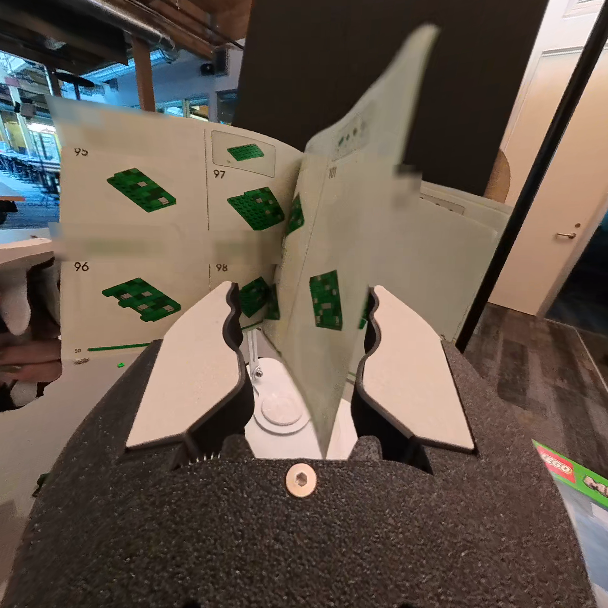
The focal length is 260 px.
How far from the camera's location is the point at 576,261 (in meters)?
2.534

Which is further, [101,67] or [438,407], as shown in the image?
[101,67]

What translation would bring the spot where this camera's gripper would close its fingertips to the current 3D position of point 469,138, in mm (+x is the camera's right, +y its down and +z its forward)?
(148, -139, 87)

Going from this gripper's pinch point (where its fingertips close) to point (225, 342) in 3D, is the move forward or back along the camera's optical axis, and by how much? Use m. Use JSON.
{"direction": "back", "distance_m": 0.056}

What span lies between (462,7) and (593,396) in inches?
97.28

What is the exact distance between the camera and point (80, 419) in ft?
1.110

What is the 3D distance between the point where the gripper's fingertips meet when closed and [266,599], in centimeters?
11.9

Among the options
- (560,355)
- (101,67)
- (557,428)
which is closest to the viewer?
(557,428)

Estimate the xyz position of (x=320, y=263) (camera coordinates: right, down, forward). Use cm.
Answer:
(1.0, -2.6, 16.3)

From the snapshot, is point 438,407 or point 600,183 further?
point 600,183

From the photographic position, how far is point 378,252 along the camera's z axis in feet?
0.820

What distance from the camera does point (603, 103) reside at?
2.212 m

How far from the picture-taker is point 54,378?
0.736 ft

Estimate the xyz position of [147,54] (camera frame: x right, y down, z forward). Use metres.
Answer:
(-2.400, -3.818, 3.910)

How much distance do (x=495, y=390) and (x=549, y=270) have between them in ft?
6.578

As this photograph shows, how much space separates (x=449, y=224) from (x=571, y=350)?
10.035 feet

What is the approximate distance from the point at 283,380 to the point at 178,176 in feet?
1.124

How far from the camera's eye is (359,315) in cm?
12.2

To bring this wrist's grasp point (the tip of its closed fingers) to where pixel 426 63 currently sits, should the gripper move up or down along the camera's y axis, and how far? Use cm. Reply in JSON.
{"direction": "up", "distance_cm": 21.8}

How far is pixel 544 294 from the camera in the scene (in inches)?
110.81

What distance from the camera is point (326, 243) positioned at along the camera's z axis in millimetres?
158

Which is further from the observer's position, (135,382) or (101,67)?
(101,67)

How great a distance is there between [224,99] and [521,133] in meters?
4.903

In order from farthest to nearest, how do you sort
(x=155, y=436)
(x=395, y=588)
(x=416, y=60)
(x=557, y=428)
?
1. (x=557, y=428)
2. (x=416, y=60)
3. (x=155, y=436)
4. (x=395, y=588)

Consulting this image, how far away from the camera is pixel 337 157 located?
15.6 centimetres

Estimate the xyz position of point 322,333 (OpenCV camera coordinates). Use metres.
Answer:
(0.011, 0.017, 0.149)

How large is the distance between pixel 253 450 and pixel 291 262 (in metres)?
0.254
